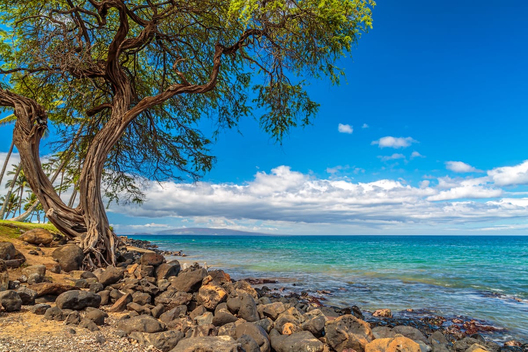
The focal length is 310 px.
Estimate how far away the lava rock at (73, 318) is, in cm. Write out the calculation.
Edges: (64, 319), (80, 319)
Physical size ≈ 26.6 cm
Size in pixels = 80 - 64 = 16 px
Depth = focal length * physical size / size in pixels = 310 * 26.6 / 16 = 515.4 cm
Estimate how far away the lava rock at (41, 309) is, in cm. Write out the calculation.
Edges: (32, 307), (50, 307)
Physical size ≈ 31.4 cm
Size in pixels = 50 - 32 = 18 px
Depth = focal length * physical size / size in pixels = 310 * 31.4 / 18 = 540.8 cm
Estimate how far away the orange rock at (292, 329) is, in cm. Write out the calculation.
Edges: (281, 327), (301, 329)
Physical size ≈ 36.6 cm
Size in pixels = sqrt((301 - 281)^2 + (329 - 327)^2) = 20 px
Depth = focal length * physical size / size in pixels = 310 * 36.6 / 20 = 567.3 cm
